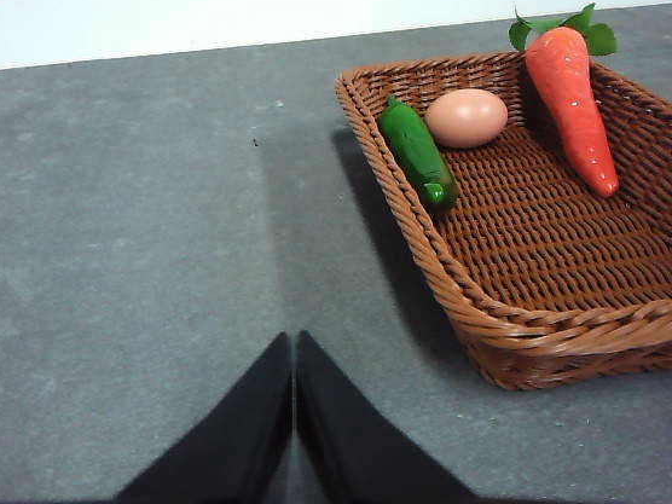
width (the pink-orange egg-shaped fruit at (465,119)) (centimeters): 6.0
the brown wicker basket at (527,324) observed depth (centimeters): 19.9
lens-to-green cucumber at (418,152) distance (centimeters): 35.9
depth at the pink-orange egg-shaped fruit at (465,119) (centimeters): 39.5
